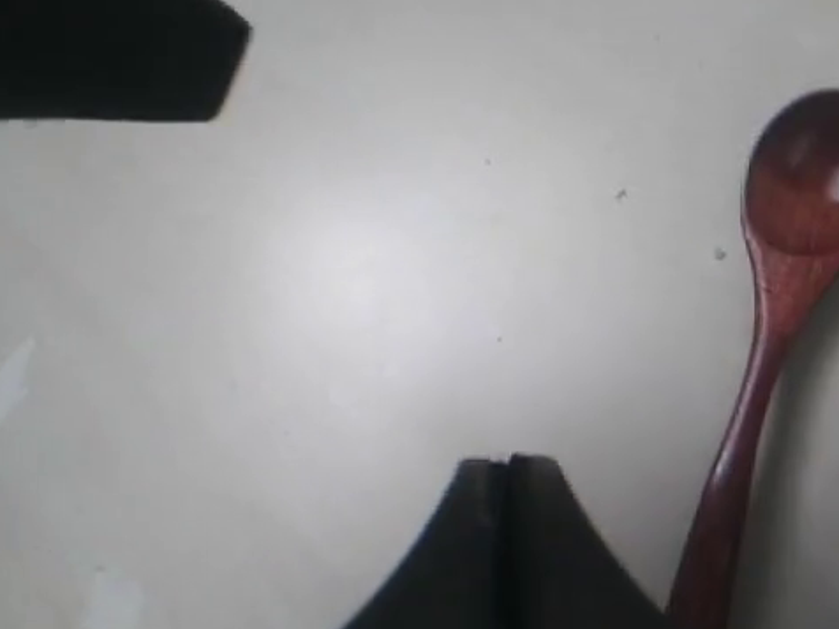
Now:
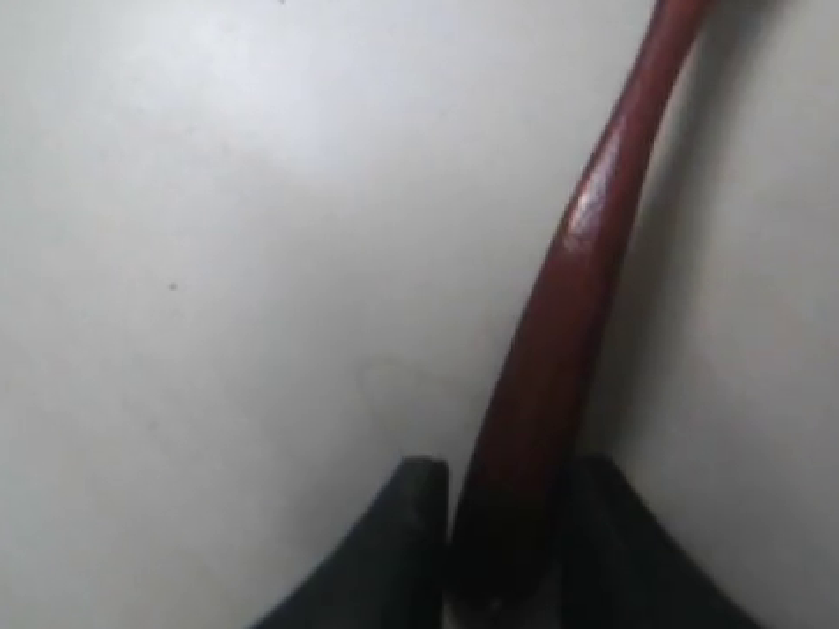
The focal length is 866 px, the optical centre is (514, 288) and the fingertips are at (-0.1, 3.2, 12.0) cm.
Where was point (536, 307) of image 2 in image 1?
[695, 536]
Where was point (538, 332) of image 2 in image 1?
[697, 553]
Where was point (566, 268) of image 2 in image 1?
[711, 511]
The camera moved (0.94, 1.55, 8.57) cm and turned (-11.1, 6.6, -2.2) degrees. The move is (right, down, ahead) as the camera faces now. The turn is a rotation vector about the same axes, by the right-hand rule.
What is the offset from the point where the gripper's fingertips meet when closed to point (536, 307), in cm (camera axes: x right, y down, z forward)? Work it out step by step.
Match in image 1: (695, 536)
Lens distortion: small
With the camera's turn undone = (695, 536) rotated by (11.1, -6.6, 2.2) degrees = (582, 364)
Disparity in y = 364 − 307 = 57 px
Pixels from centre = 364 − 288 = 76 px
Depth = (focal length × move down − pixels from centre × move ahead) / disparity = (866 × 1.55 − 76 × 8.57) / 57 = (1342.3 − 651.32) / 57 = 690.98 / 57 = 12.1 cm
Right of the camera = (x − centre x) × depth / focal length = (536 − 514) × 12.1 / 866 = 0.3 cm
Down from the camera = (y − centre y) × depth / focal length = (307 − 288) × 12.1 / 866 = 0.3 cm
From the fingertips = (right, down, depth) − fingertips = (0.3, 0.3, 12.1) − (-0.1, 3.2, 12.0) = (0.4, -2.9, 0.1) cm
Would closing now pinch that exact spot? no
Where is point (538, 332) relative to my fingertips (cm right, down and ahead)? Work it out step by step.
Match in image 1: (697, 553)
Lens distortion: too large to triangulate
Depth ≈ 12.1 cm
Right of the camera = (x − centre x) × depth / focal length = (538 − 514) × 12.1 / 866 = 0.3 cm
Down from the camera = (y − centre y) × depth / focal length = (332 − 288) × 12.1 / 866 = 0.6 cm
From the fingertips = (right, down, depth) − fingertips = (0.3, 0.6, 12.1) − (-0.1, 3.2, 12.0) = (0.4, -2.6, 0.1) cm
Would closing now pinch that exact spot? no
